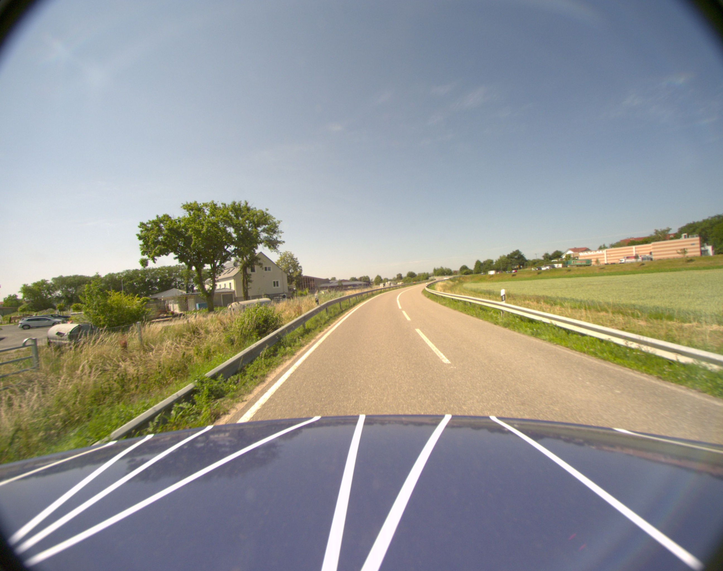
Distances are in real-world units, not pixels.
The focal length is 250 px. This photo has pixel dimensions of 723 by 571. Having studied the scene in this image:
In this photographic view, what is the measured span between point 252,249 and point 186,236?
812 cm

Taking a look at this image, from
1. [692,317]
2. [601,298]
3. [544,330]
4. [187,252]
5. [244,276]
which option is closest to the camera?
[544,330]

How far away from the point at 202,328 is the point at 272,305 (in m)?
6.79

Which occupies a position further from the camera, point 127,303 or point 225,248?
point 225,248

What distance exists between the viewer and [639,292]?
18.6 m

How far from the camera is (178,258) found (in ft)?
109

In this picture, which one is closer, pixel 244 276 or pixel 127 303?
pixel 127 303

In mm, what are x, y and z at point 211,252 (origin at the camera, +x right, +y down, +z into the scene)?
(-19681, -4692, 32930)

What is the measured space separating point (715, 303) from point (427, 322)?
1335cm

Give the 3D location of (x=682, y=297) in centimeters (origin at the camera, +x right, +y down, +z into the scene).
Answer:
(1860, 55, 1477)

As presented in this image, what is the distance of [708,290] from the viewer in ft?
55.9

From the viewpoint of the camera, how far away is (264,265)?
168ft

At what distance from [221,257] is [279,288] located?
65.6 ft

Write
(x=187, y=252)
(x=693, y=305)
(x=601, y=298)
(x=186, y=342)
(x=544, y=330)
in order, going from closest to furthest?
(x=544, y=330)
(x=186, y=342)
(x=693, y=305)
(x=601, y=298)
(x=187, y=252)

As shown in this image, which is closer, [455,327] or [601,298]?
[455,327]

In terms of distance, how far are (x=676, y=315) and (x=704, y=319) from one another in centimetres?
131

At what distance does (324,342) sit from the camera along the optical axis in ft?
24.5

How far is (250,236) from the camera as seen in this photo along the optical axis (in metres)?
33.8

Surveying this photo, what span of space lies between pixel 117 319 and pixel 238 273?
96.6 ft

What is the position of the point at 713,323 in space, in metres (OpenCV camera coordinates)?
(13.14, 1.32, 9.52)

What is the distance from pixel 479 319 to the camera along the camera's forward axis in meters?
11.2

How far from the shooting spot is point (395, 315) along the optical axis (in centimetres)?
1360

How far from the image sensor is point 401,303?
70.2 ft
